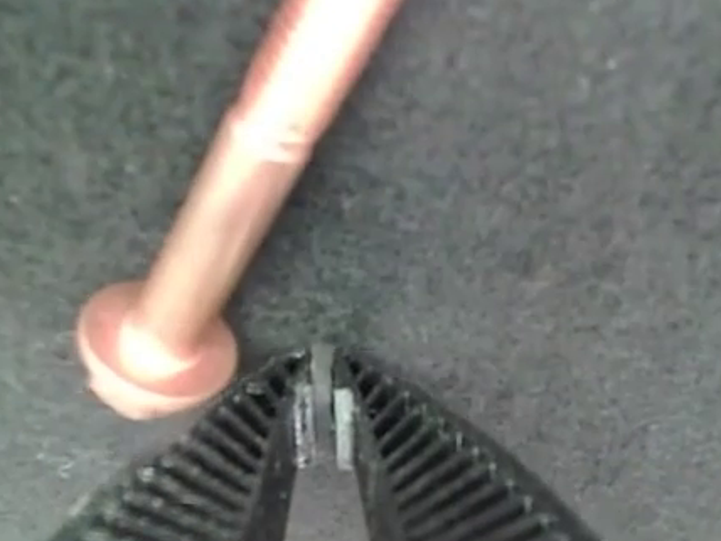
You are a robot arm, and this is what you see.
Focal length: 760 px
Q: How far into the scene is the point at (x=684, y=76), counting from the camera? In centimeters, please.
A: 9.9 cm, roughly.
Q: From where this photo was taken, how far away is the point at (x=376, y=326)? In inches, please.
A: 5.3 in.
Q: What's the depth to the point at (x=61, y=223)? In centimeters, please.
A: Looks like 12.0 cm.
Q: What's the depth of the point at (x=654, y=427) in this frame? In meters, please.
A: 0.142 m from the camera.
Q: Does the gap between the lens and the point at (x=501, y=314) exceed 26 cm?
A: no
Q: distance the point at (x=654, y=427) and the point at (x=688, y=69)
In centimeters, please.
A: That's roughly 7.1 cm.
